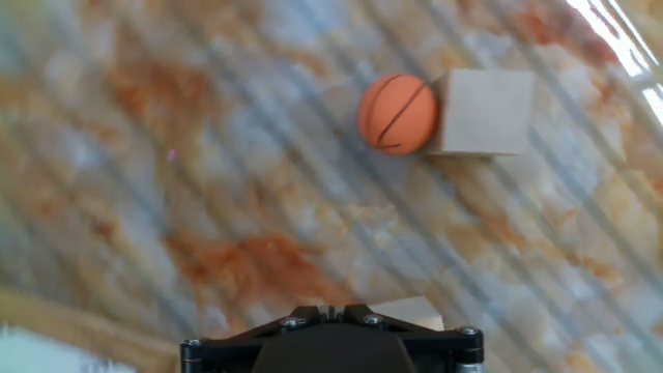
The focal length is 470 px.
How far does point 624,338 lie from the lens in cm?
40.3

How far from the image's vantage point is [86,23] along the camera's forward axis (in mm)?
381

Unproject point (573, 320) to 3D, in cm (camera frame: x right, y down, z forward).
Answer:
(20.3, 10.9, 40.1)

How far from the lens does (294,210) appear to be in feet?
1.286

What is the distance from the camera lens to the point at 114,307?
0.393 m

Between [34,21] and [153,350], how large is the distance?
28.4 centimetres

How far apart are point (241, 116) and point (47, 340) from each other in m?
0.231

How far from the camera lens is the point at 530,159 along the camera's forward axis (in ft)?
1.292

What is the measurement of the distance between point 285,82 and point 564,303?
300 millimetres

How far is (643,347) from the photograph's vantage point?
40.3 centimetres

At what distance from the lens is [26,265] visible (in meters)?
0.390

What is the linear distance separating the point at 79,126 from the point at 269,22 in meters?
0.178

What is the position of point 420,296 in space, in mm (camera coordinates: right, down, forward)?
(71, 88, 396)

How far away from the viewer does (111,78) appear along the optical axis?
1.260 feet

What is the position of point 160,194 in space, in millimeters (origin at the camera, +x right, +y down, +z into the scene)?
(-146, 1, 389)

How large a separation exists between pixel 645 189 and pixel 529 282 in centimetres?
12.6

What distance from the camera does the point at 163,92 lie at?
38.5 cm

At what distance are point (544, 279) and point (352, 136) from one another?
0.665 feet
